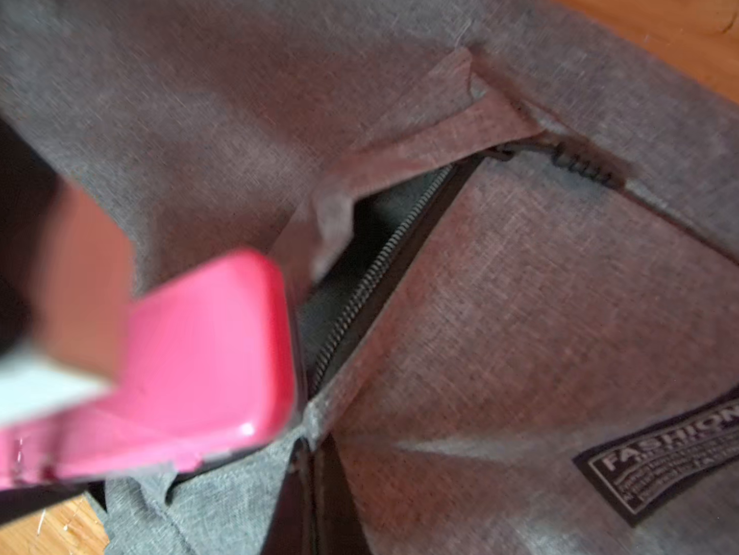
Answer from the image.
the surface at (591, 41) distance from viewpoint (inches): 7.0
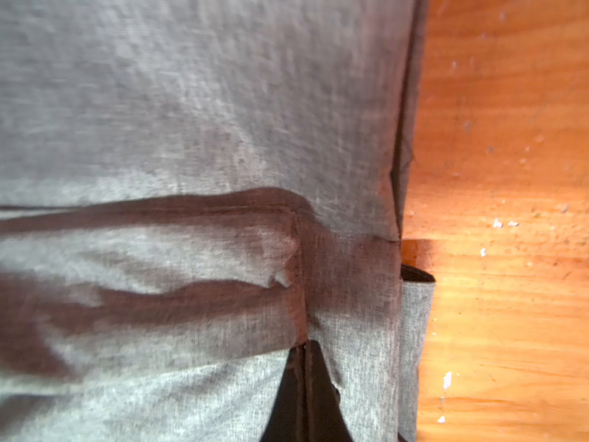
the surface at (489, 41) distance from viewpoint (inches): 3.4
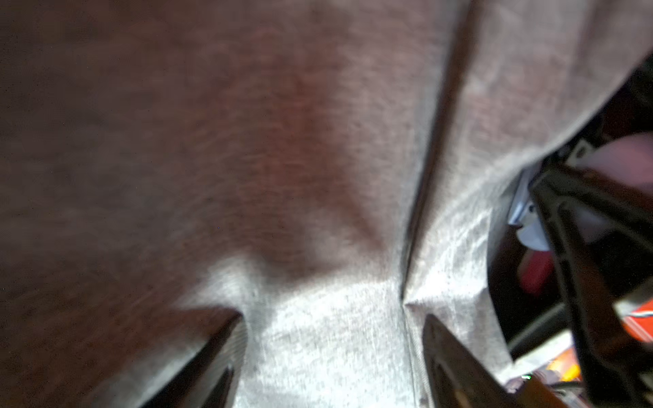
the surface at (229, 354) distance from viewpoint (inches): 3.2
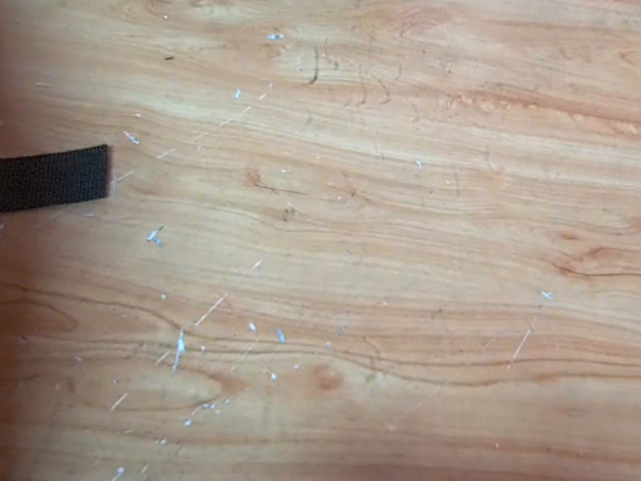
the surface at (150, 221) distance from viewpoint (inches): 8.7
